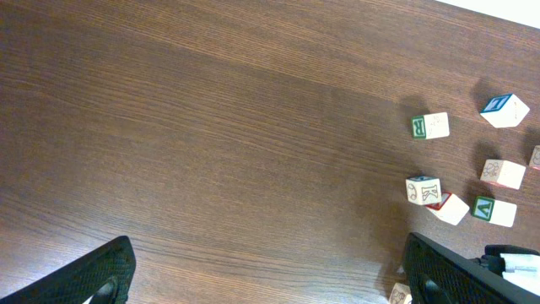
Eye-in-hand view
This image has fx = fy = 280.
- fingertips to the top block @ column 504, row 111, forward component along the approach axis only? No need to be exact.
- About 264 mm.
- how far forward must the claw go to be level with the bottom block @ column 495, row 211
No need to be exact.
- About 211 mm.
- For alignment with the bottom block @ column 495, row 211, what lateral step should the arm take? No need to be exact.
- Right by 291 mm.
- Determine whether the top block @ column 504, row 111 is positioned to the right of the gripper in the frame. (yes/no)
- Yes.
